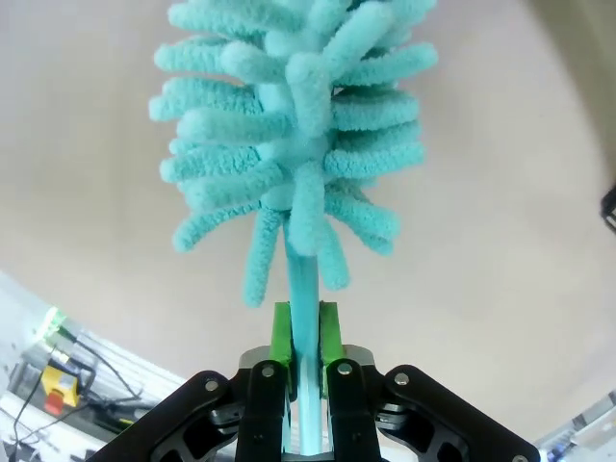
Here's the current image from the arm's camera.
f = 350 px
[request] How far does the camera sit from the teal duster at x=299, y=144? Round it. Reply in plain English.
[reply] The depth is 9 centimeters.
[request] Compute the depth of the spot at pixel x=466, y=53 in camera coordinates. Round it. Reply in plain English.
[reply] Roughly 16 centimeters.
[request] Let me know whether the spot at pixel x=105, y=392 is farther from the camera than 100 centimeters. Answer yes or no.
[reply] no
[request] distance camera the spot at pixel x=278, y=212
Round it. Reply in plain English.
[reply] Estimated at 10 centimeters.
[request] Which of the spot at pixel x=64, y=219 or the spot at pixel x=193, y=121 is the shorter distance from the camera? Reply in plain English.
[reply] The spot at pixel x=193, y=121, by the look of it.
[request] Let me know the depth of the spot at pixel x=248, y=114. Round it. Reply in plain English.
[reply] About 8 centimeters.
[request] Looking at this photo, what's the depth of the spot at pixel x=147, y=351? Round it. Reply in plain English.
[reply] Estimated at 30 centimeters.
